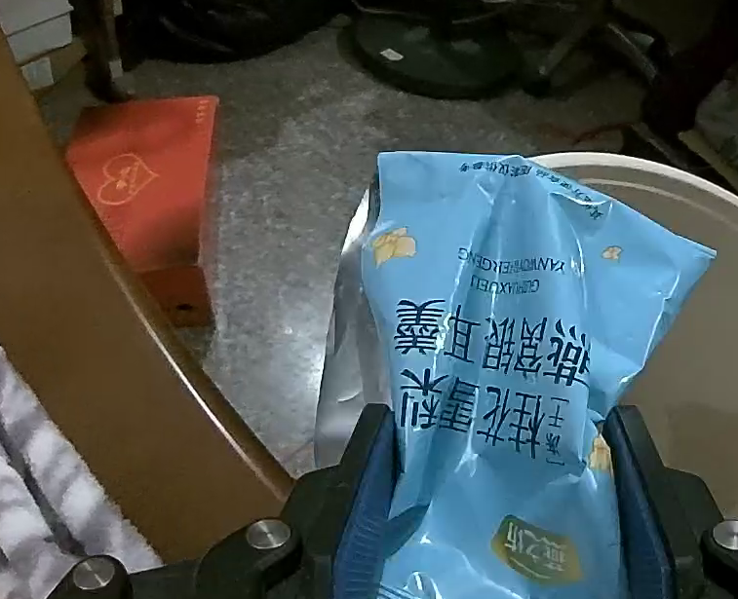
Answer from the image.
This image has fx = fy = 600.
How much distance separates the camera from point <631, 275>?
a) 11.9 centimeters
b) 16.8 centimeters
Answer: a)
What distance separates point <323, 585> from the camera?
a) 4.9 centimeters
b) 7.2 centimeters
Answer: b)
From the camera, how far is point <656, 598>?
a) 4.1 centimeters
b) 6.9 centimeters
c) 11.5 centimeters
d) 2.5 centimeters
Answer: b)
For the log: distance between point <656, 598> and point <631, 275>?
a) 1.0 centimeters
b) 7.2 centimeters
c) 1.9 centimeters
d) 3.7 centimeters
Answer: b)
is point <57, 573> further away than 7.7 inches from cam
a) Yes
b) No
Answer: b)
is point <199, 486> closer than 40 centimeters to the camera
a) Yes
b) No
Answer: a)
